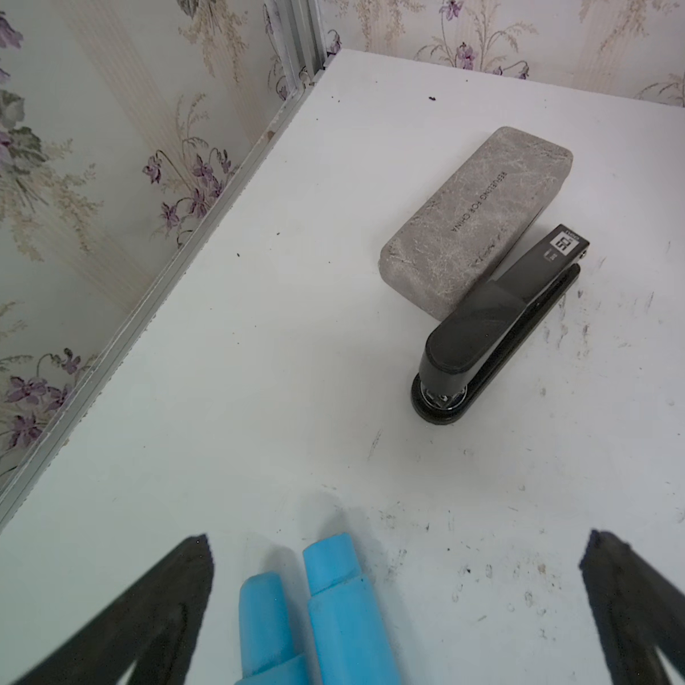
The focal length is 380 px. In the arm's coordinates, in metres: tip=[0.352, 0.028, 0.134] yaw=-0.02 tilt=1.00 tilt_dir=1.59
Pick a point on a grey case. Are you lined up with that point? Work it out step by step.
Grey case: at (475, 218)
Going straight down, the gripper lands at: (415, 566)
Gap right in the picture ≈ 0.046 m
Gap up in the picture ≈ 0.194 m
Picture right, in the arm's axes = (cos(yaw), sin(yaw)) = (cos(-0.02), sin(-0.02)) = (1.000, -0.020)
Picture up, in the arm's axes = (-sin(yaw), cos(yaw)) = (0.020, 1.000)
Move = gap right × picture right + gap up × picture up = 0.046 × (1.000, -0.020) + 0.194 × (0.020, 1.000) = (0.050, 0.193) m
Target = tip + move = (0.352, 0.028) + (0.050, 0.193) = (0.402, 0.221) m
Distance to move = √(0.050² + 0.193²) = 0.199 m
Lined up (within 0.02 m)? 0.199 ≥ 0.02, so no
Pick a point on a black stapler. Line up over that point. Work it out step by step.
Black stapler: at (492, 326)
Going straight down, the gripper lands at: (415, 566)
Gap right in the picture ≈ 0.045 m
Gap up in the picture ≈ 0.103 m
Picture right, in the arm's axes = (cos(yaw), sin(yaw)) = (cos(-0.02), sin(-0.02)) = (1.000, -0.020)
Picture up, in the arm's axes = (-sin(yaw), cos(yaw)) = (0.020, 1.000)
Move = gap right × picture right + gap up × picture up = 0.045 × (1.000, -0.020) + 0.103 × (0.020, 1.000) = (0.047, 0.102) m
Target = tip + move = (0.352, 0.028) + (0.047, 0.102) = (0.399, 0.130) m
Distance to move = √(0.047² + 0.102²) = 0.112 m
Lined up before the move (within 0.02 m)? 0.112 ≥ 0.02, so no
